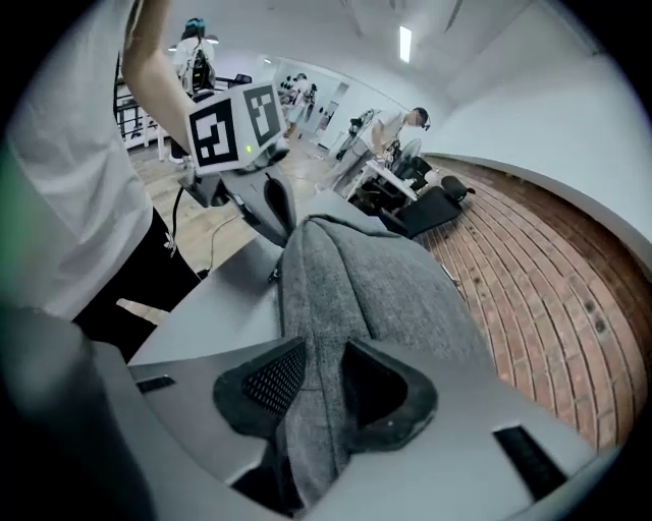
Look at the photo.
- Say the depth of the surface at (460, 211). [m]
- around 0.826 m
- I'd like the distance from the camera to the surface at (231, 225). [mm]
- around 1119 mm
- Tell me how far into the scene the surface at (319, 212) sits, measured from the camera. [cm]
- around 40.4 cm
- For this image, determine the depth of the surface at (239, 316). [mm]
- around 181 mm
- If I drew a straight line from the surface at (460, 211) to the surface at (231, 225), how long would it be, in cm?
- around 171.3 cm
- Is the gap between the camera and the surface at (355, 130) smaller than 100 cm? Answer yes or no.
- no
